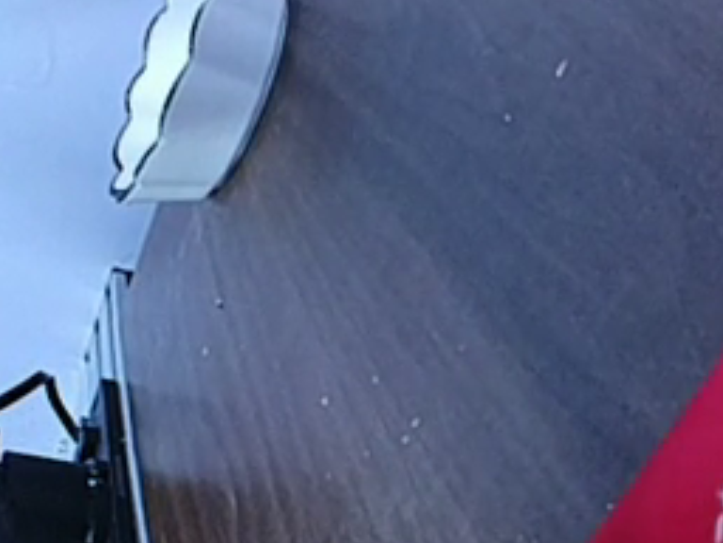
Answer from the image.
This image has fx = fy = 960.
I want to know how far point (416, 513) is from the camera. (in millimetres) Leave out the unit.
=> 226
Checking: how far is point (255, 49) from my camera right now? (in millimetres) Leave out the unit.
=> 426
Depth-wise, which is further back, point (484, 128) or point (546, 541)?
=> point (484, 128)
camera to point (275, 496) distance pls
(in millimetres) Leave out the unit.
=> 312
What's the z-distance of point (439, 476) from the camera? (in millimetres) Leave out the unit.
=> 222
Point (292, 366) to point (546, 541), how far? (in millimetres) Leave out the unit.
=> 157
